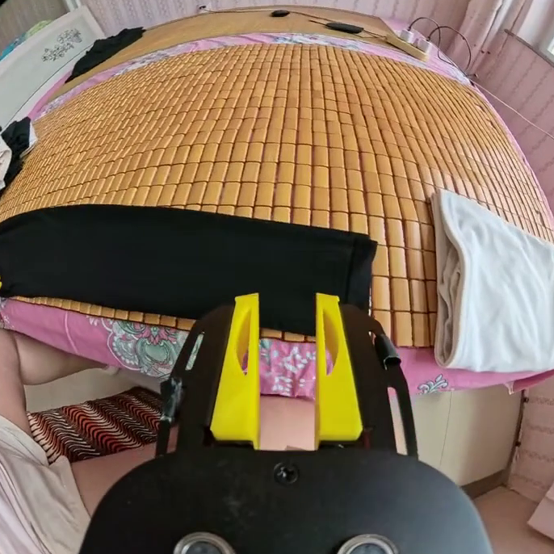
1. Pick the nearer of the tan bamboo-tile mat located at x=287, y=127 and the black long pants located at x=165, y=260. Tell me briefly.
The black long pants.
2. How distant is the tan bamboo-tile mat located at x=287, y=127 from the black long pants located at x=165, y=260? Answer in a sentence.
It's about 277 millimeters.
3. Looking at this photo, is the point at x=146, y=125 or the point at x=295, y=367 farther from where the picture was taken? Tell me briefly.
The point at x=146, y=125, I'd say.
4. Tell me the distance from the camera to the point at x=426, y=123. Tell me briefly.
340 millimeters or so.
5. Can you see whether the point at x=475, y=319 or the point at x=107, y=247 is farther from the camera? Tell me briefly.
The point at x=107, y=247.
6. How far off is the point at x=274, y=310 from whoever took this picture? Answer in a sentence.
It's 231 millimeters away.
